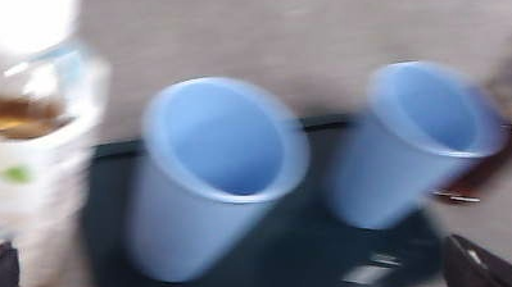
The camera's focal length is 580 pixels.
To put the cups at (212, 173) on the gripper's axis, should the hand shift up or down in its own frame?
Down
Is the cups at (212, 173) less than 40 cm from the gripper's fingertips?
Yes
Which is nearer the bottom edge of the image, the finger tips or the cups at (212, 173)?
The finger tips
